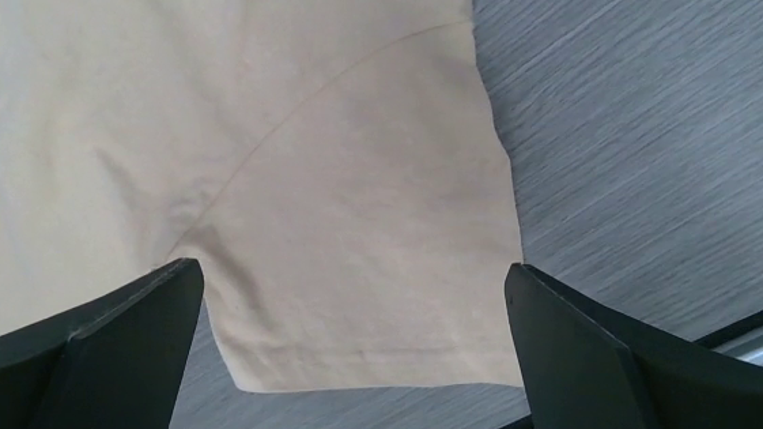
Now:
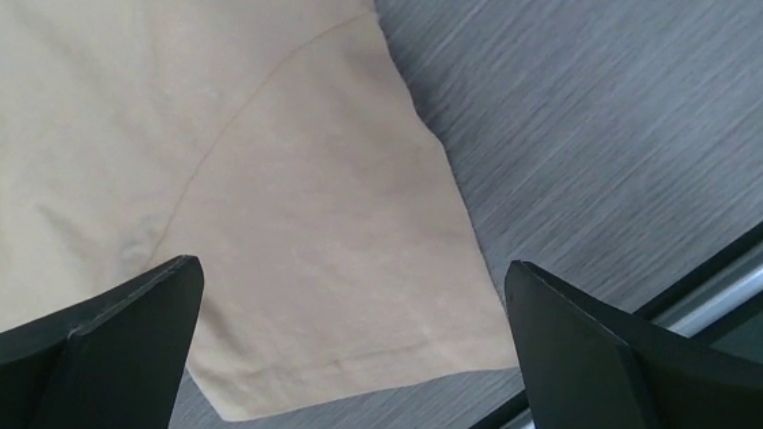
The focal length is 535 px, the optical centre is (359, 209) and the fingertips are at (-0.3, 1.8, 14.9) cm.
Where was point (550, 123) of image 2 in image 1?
[618, 158]
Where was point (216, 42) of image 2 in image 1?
[308, 23]
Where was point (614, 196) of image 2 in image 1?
[666, 240]
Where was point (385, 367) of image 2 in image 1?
[407, 365]
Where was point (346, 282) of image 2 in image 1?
[386, 276]
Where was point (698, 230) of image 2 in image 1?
[743, 287]
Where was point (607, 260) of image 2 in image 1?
[647, 300]
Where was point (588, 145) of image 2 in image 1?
[651, 186]
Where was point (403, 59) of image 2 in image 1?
[487, 71]
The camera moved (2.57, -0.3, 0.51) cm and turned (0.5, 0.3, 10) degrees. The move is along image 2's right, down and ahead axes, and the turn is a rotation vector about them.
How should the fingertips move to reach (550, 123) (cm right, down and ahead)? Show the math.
In image 1: (618, 158)
Lens distortion: small
Corrected for the turn = (618, 158) rotated by (-0.5, -0.3, -10) degrees = (602, 119)
Disparity in x = 602 - 550 = 52 px
Pixels from centre = 602 - 359 = 243 px
Depth = (focal length * move right - pixels from centre * move ahead) / disparity = (535 * 2.57 - 243 * 0.51) / 52 = (1374.95 - 123.93) / 52 = 1251.02 / 52 = 24.1 cm
Right of the camera = (x - centre x) * depth / focal length = (550 - 359) * 24.1 / 535 = 8.6 cm
Down from the camera = (y - centre y) * depth / focal length = (123 - 209) * 24.1 / 535 = -3.9 cm
From the fingertips = (right, down, depth) - fingertips = (8.6, -3.9, 24.1) - (-0.3, 1.8, 14.9) = (8.9, -5.7, 9.2) cm
Between the fingers? no
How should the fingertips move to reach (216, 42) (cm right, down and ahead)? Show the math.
In image 1: (308, 23)
Lens distortion: small
Corrected for the turn = (308, 23) rotated by (-0.5, -0.3, -10) degrees = (274, 40)
Disparity in x = 274 - 216 = 58 px
Pixels from centre = 274 - 359 = -85 px
Depth = (focal length * move right - pixels from centre * move ahead) / disparity = (535 * 2.57 - (-85) * 0.51) / 58 = (1374.95 - (-43.35)) / 58 = 1418.3 / 58 = 24.5 cm
Right of the camera = (x - centre x) * depth / focal length = (216 - 359) * 24.5 / 535 = -6.5 cm
Down from the camera = (y - centre y) * depth / focal length = (42 - 209) * 24.5 / 535 = -7.6 cm
From the fingertips = (right, down, depth) - fingertips = (-6.5, -7.6, 24.5) - (-0.3, 1.8, 14.9) = (-6.2, -9.4, 9.6) cm
Between the fingers? no
